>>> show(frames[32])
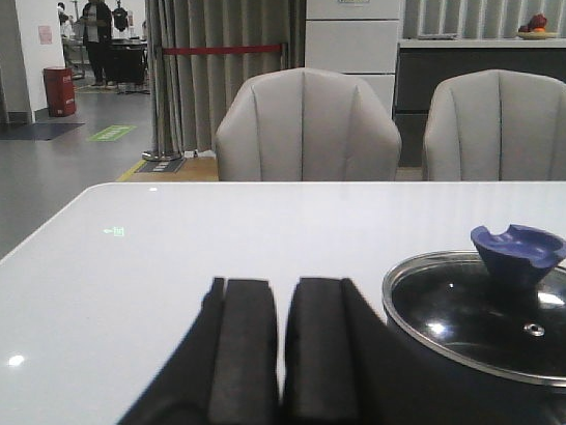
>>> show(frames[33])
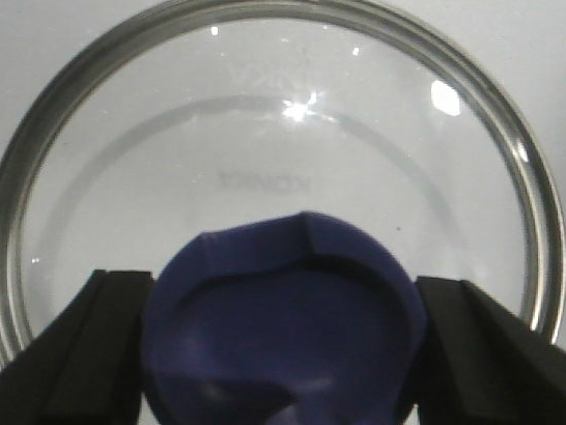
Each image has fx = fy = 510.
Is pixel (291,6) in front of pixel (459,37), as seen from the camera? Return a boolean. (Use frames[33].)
true
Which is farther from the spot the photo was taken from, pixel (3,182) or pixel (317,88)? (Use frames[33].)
Pixel (317,88) sits farther back.
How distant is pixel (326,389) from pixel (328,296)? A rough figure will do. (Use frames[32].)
About 1 in apart.
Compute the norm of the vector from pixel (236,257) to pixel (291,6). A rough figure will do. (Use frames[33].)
Straight line: 4 in.
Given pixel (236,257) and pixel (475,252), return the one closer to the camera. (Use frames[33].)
Going with pixel (236,257).
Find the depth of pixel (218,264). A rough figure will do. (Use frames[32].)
I'd estimate 24 in.
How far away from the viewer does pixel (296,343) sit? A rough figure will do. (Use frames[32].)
4 in.
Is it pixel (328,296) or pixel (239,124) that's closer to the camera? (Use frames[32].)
Pixel (328,296), it seems.
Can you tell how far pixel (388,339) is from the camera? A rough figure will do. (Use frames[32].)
Roughly 4 in.
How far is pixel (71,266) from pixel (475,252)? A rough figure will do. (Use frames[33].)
Looks like 6 in.
